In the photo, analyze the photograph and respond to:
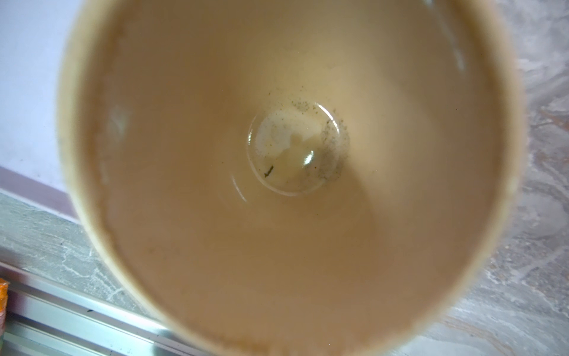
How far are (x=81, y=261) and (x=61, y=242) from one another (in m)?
0.020

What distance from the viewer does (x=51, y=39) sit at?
122 millimetres

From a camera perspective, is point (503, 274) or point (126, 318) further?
point (126, 318)

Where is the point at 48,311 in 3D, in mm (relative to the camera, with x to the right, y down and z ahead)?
(-194, 106, 163)

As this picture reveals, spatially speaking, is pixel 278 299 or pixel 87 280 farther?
pixel 87 280

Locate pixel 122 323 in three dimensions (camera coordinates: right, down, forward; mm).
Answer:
(-132, 113, 161)

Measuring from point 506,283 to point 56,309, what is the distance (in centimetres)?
33.8

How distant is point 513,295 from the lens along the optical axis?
136 millimetres

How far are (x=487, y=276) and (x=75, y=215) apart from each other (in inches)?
10.95

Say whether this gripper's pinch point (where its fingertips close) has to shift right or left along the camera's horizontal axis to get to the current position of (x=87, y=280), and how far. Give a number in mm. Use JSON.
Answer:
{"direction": "left", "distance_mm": 154}

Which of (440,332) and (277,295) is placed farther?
(440,332)

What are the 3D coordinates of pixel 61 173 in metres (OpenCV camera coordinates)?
(-0.155, 0.000, 0.137)

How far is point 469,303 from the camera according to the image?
0.456 ft

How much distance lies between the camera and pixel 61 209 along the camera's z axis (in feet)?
0.438

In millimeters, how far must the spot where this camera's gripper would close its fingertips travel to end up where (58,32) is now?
190

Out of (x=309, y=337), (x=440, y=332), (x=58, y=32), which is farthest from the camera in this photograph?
(x=440, y=332)

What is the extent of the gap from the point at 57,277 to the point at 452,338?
0.302 m

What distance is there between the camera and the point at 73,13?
0.388ft

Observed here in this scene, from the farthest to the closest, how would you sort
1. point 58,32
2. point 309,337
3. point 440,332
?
point 440,332 > point 58,32 > point 309,337

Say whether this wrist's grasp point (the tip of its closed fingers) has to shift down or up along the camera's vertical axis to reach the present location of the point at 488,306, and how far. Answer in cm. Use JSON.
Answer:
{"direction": "down", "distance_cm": 3.6}

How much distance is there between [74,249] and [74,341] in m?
0.080

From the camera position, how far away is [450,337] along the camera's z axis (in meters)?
0.144

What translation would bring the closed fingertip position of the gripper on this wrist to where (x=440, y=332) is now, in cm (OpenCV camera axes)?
(11.3, 5.7, 5.0)

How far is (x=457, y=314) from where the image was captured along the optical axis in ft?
0.462

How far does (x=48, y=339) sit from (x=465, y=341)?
0.330 meters

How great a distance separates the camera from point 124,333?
16.2 cm

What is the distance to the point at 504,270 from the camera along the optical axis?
0.437 feet
